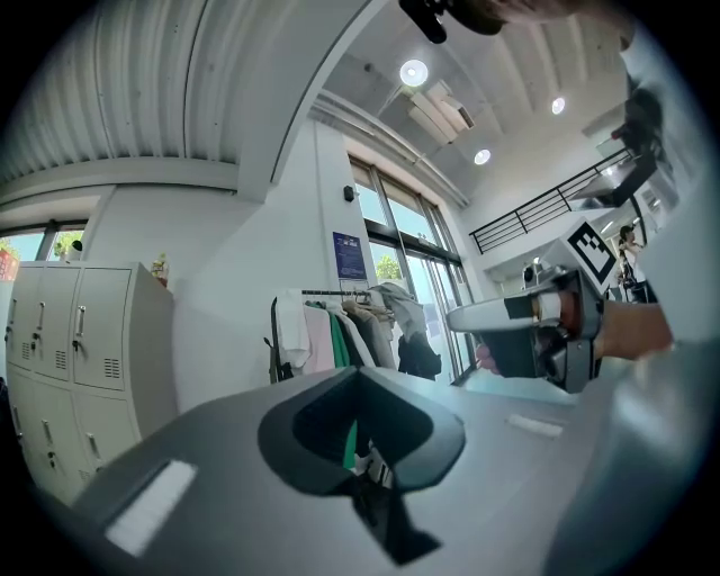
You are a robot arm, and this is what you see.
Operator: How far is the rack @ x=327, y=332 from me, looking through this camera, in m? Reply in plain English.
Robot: It's roughly 0.67 meters from the lens.
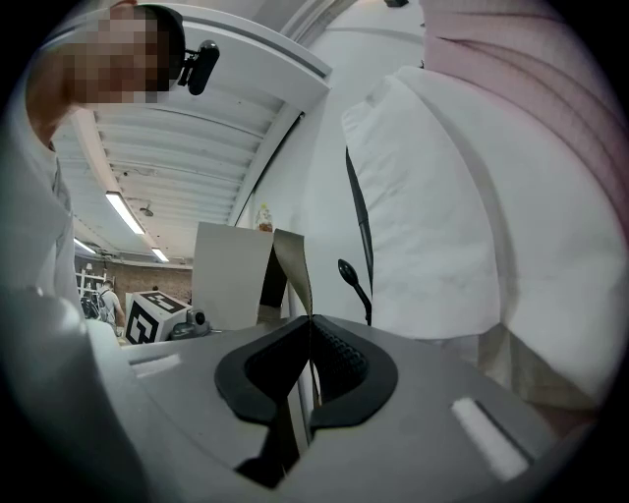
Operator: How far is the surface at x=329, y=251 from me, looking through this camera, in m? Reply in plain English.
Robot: It's roughly 0.53 meters from the lens.
